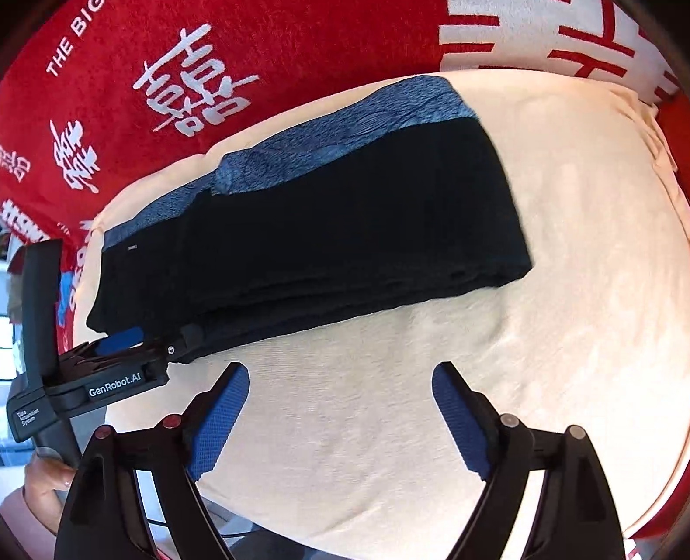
The spot at pixel (401, 265) is at a depth of 14.0 cm.
Seen from the camera, the spot at pixel (179, 146) lies further off than the spot at pixel (258, 200) by about 12.4 cm.
From the spot at pixel (258, 200) to the spot at pixel (401, 265) it is 11.3 cm.
